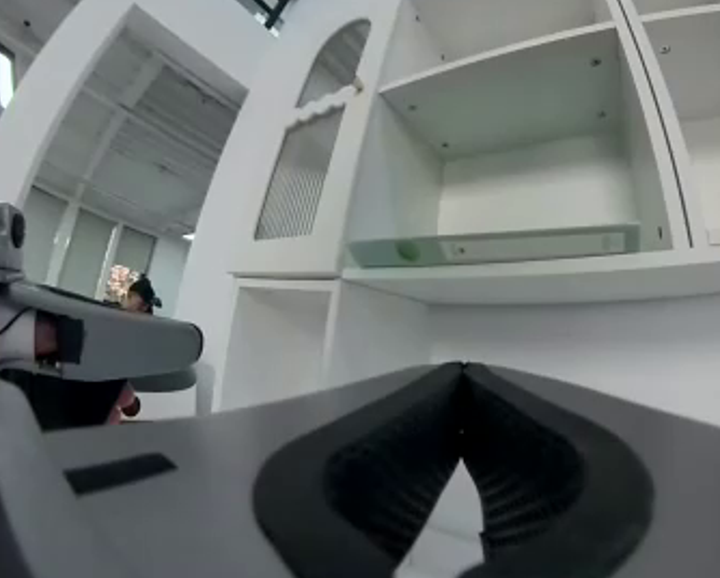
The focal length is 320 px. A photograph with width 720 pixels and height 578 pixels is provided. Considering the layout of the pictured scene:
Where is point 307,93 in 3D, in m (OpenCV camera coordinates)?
(-0.140, -0.419, 0.662)

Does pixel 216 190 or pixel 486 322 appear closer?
pixel 486 322

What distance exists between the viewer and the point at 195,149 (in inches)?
103.17

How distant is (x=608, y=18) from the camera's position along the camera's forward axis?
26.7 cm

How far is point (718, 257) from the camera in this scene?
16.6 centimetres

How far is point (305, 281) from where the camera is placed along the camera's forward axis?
0.517 meters

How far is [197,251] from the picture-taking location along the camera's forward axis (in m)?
1.559

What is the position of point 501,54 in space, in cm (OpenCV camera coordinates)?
(18.4, -33.3, 35.5)

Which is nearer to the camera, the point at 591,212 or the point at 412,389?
the point at 412,389

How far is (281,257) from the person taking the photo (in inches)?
21.46

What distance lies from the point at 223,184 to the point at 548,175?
4.946ft

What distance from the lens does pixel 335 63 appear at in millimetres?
627

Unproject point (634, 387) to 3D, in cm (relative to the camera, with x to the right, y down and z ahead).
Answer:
(39.3, 17.5, 38.0)

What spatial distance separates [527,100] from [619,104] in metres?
0.167

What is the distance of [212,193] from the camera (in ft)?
5.410

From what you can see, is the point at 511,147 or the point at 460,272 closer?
the point at 460,272

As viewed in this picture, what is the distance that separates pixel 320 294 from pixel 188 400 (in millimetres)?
821

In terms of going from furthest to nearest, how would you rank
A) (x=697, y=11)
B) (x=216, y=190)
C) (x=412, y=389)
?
(x=216, y=190) → (x=697, y=11) → (x=412, y=389)

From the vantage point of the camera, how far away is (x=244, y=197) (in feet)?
4.434

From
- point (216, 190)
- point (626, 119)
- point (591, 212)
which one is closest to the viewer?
point (626, 119)

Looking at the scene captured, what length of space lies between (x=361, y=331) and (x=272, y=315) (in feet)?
0.900

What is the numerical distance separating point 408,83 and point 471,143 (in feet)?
0.663

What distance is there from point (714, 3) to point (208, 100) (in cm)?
255.1
